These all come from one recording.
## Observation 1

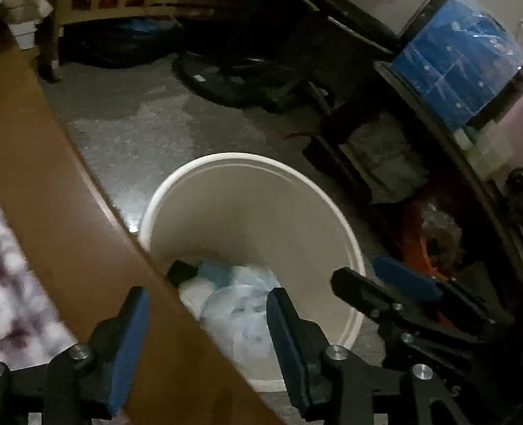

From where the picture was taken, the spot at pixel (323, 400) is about 6.6 centimeters away.
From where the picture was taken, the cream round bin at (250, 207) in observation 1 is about 43.0 centimeters away.
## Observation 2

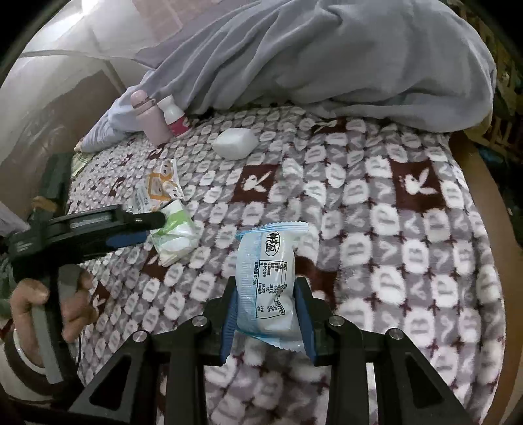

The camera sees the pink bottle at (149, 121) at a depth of 38.7 centimeters.
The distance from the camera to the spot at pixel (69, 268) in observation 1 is 13.4 centimeters.
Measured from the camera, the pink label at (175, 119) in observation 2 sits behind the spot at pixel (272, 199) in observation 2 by 17.4 centimeters.
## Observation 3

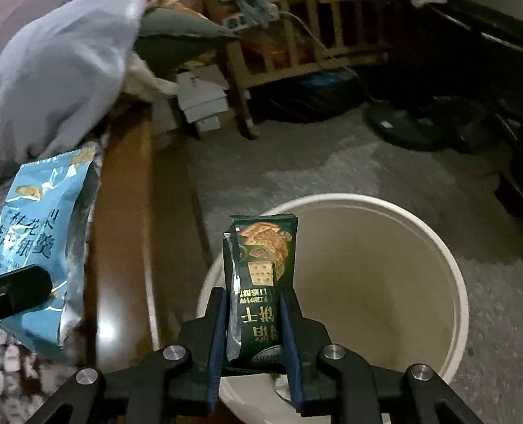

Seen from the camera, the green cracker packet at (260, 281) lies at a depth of 11.6 centimeters.
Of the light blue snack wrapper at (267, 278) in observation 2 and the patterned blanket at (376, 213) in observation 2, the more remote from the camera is the patterned blanket.
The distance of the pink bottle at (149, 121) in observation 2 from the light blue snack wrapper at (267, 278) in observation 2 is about 49.8 centimeters.
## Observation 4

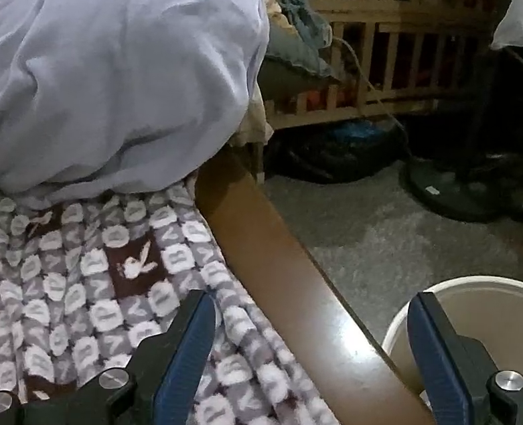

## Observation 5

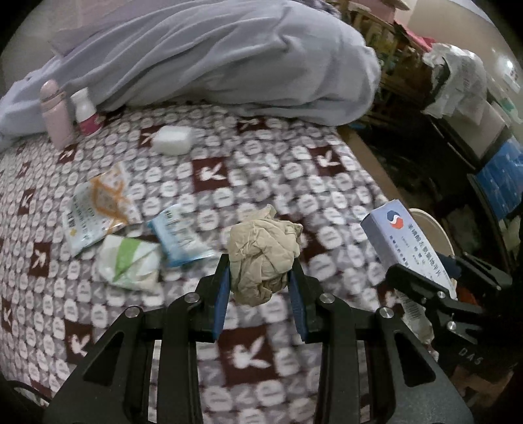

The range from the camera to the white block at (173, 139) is 26.1 centimeters.
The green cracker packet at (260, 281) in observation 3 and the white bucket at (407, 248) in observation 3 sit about 25.3 centimeters from each other.
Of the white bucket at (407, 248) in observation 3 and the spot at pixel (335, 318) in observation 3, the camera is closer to the white bucket at (407, 248) in observation 3.
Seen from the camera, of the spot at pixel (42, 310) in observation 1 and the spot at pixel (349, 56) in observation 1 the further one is the spot at pixel (349, 56) in observation 1.
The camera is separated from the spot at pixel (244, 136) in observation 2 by 24.3 centimeters.
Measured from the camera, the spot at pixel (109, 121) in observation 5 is 31.2 centimeters away.
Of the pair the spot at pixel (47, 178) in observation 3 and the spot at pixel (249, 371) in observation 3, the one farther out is the spot at pixel (47, 178) in observation 3.
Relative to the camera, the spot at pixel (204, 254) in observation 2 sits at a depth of 19.9 centimeters.
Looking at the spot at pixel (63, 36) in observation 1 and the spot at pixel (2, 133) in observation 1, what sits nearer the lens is the spot at pixel (2, 133) in observation 1.
